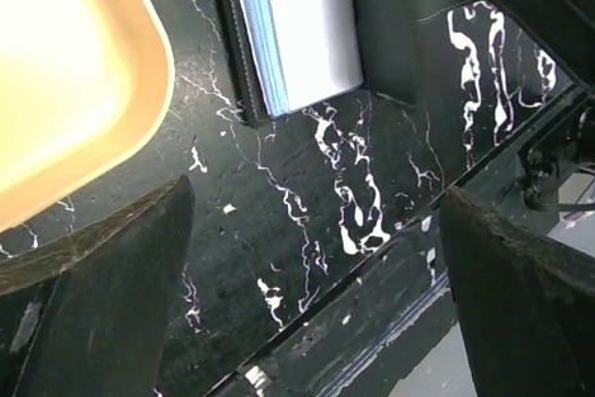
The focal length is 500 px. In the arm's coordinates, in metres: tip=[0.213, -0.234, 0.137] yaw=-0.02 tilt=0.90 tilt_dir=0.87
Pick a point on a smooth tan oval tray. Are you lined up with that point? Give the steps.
Smooth tan oval tray: pixel (47, 62)
Spot straight below the gripper: (161, 124)
Gap right in the picture ≈ -0.048 m
Gap up in the picture ≈ 0.032 m
Picture right, in the arm's axes = (cos(yaw), sin(yaw)) = (cos(-0.02), sin(-0.02)) = (1.000, -0.020)
Picture up, in the arm's axes = (-sin(yaw), cos(yaw)) = (0.020, 1.000)
Move = gap right × picture right + gap up × picture up = -0.048 × (1.000, -0.020) + 0.032 × (0.020, 1.000) = (-0.047, 0.033) m
Target = tip + move = (0.213, -0.234) + (-0.047, 0.033) = (0.166, -0.201) m
Length of the move = √((-0.047)² + 0.033²) = 0.057 m
Lined up (within 0.02 m)? 0.057 ≥ 0.02, so no
